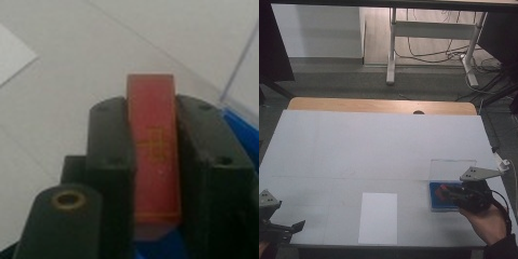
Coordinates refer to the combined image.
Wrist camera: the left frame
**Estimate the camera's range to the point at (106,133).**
3.6 inches

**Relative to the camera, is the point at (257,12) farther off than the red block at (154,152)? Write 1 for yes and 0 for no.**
1

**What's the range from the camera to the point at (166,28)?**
9.6 inches

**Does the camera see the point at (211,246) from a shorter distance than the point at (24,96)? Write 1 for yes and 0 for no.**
1

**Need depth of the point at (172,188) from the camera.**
3.6 inches

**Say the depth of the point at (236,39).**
9.3 inches

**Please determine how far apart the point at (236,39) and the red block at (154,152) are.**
6.4 inches

